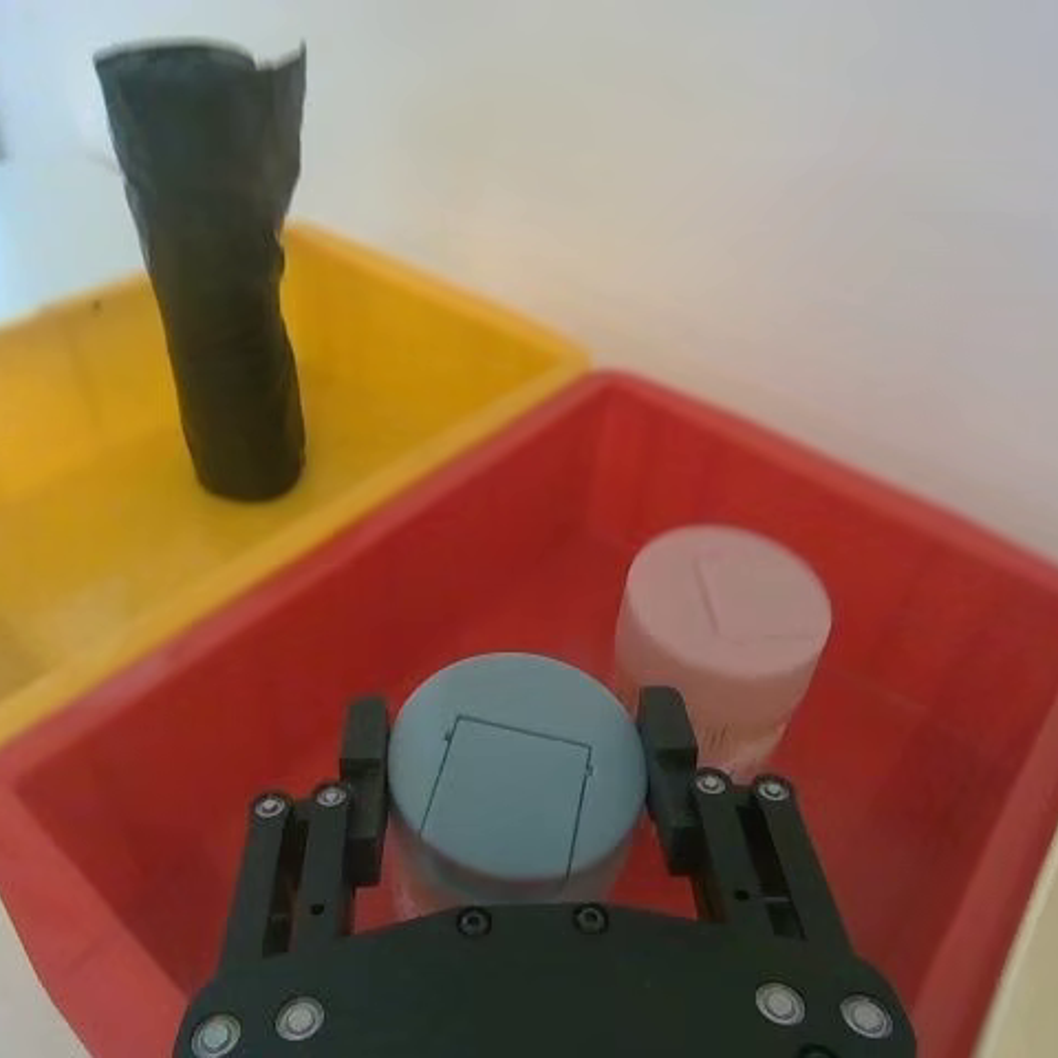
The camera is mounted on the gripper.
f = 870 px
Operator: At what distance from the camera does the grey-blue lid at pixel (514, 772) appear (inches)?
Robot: 5.8 inches
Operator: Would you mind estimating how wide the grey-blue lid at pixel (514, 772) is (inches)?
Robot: 1.7 inches
